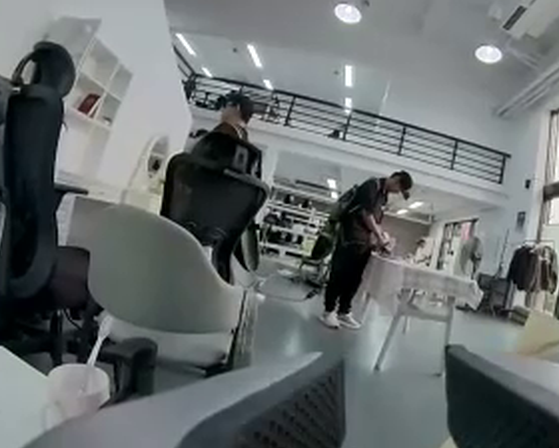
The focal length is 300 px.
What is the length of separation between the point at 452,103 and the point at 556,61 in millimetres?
2308

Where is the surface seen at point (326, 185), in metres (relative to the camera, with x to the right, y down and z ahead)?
(1.011, -0.865, 6.631)

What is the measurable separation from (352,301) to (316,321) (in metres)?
0.39

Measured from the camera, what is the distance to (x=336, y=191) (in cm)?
653.4

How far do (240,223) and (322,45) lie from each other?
5.77 m

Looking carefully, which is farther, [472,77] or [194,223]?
[472,77]

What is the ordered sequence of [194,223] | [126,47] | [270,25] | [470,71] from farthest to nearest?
1. [270,25]
2. [470,71]
3. [126,47]
4. [194,223]

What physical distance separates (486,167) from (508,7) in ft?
10.45

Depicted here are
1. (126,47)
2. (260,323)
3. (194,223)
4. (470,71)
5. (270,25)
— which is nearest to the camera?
(194,223)

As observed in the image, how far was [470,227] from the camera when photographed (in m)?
5.51

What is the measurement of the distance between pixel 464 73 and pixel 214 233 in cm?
629.5

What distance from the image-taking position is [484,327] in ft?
10.98

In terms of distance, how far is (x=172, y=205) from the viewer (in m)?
1.32

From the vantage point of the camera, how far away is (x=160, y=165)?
4.26 m

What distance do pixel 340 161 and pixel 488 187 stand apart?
3080 millimetres

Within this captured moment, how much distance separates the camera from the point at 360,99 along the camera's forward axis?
22.025 ft

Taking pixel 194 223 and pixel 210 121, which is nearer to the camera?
pixel 194 223

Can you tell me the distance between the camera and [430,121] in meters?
5.41

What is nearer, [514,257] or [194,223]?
[194,223]

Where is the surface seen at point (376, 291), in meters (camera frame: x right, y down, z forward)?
(0.669, 0.491, 2.056)

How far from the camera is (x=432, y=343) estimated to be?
2.48 meters

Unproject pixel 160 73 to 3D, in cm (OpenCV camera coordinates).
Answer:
(-150.5, -174.2, 349.4)

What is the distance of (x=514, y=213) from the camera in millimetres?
4489
